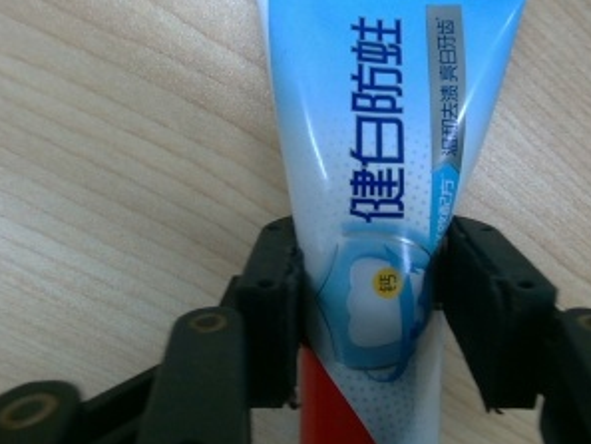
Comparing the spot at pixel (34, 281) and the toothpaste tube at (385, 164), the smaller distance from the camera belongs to the toothpaste tube at (385, 164).
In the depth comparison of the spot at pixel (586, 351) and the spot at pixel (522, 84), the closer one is the spot at pixel (586, 351).
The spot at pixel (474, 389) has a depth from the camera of 122 mm.
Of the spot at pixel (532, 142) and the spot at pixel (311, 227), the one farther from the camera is the spot at pixel (532, 142).
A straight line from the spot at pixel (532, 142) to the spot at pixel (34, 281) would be 132 mm long.
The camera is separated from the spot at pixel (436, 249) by 79 mm.
